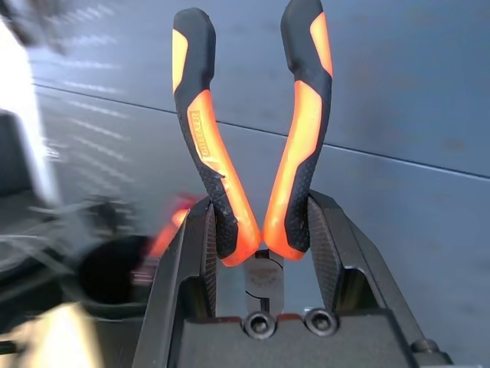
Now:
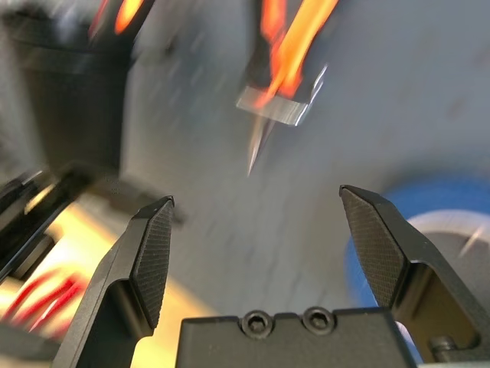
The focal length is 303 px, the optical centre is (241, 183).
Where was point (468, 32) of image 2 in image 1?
[472, 327]
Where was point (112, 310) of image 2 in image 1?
on the gripper
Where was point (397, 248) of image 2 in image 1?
on the gripper
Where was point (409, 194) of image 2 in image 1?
out of view
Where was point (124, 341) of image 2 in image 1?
on the gripper
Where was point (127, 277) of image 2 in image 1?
on the gripper
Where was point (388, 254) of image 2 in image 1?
on the gripper
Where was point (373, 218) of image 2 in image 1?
on the gripper
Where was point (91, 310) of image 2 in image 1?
on the gripper
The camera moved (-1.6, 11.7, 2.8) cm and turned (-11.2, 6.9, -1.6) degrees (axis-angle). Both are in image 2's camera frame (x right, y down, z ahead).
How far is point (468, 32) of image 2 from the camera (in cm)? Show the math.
In image 1: (472, 327)
Lens distortion: small
Without the rotation = (472, 327) rotated by (11.2, -6.9, 1.6) degrees = (404, 257)
Disparity in y = 257 - 32 = 225 px
Pixels from centre = 257 - 183 = 74 px
Depth = (focal length * move down - pixels from centre * move ahead) / disparity = (303 * 11.7 - 74 * 2.8) / 225 = (3545.1 - 207.2) / 225 = 3337.9 / 225 = 14.8 cm
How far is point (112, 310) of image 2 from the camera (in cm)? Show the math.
In image 1: it moves with the camera, so can't triangulate
Estimated depth: about 7.9 cm
